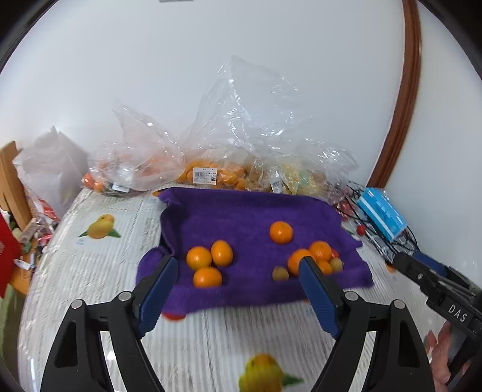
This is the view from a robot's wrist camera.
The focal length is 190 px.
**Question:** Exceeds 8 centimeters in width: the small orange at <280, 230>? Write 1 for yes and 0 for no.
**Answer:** 0

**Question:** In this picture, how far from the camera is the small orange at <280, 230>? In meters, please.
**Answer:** 0.307 meters

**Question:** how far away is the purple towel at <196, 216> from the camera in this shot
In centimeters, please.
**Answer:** 33.4 centimeters

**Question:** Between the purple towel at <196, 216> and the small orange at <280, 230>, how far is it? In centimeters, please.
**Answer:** 15.2 centimeters

